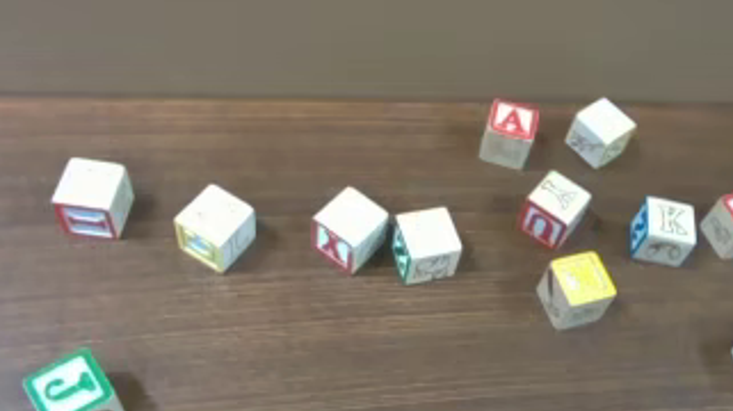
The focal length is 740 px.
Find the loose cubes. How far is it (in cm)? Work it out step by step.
Pixel: (578, 286)
Opposite edges: (560, 259), (592, 322)
Apparent span = √((592 - 560)² + (322 - 259)²) = 71 px
True span ≈ 4.1 cm
Distance = focal length · true span / apparent span = 740 · 4.1 / 71 = 42.7 cm
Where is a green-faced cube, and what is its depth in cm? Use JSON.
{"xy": [71, 396], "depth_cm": 32.7}
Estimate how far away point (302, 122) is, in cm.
48.2
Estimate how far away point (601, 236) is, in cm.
46.8
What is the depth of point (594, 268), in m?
0.414
